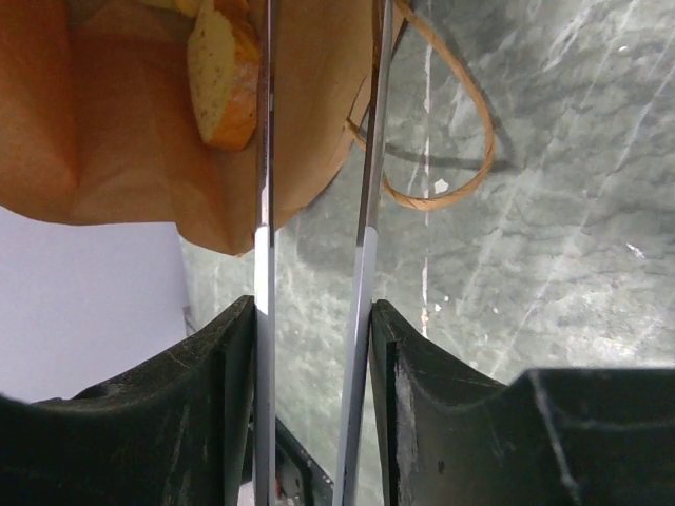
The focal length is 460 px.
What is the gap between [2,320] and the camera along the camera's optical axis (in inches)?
22.75

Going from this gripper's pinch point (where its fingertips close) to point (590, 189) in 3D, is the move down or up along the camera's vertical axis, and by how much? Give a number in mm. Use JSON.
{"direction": "up", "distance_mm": 39}

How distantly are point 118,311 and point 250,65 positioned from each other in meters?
0.495

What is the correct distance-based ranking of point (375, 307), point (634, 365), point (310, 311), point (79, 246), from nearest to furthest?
point (375, 307), point (634, 365), point (310, 311), point (79, 246)

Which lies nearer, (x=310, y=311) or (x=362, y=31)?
(x=362, y=31)

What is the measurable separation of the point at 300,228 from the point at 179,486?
0.270 meters

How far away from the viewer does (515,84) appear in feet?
0.552

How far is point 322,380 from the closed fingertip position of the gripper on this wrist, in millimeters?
221

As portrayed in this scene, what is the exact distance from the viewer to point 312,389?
1.226 ft

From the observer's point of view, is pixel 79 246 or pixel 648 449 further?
pixel 79 246

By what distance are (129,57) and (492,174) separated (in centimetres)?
27.8

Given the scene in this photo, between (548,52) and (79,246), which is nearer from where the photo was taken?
(548,52)

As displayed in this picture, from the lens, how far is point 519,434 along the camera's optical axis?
0.116ft

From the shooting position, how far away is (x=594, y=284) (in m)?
0.158

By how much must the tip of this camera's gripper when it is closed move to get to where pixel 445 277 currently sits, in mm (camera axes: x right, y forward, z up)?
(58, 70, 6)

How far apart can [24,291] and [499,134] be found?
2.059ft

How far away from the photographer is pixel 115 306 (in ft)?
2.145

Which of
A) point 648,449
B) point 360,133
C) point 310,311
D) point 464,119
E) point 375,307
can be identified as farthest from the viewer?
point 310,311

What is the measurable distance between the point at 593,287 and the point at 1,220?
0.643 m

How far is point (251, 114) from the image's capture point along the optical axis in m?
0.305

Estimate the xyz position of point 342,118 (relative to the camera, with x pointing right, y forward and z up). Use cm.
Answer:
(0.3, 25.8, 7.6)

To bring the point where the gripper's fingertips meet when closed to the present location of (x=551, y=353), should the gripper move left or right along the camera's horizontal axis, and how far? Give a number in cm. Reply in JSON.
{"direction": "right", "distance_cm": 9.0}

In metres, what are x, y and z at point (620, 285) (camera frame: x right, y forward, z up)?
(0.093, 0.151, -0.011)

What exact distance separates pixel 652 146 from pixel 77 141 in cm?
29.7

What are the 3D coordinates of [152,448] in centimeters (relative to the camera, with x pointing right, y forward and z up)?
(-2.5, 6.1, -2.6)

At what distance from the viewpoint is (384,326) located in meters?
0.113

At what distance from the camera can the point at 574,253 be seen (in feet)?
0.530
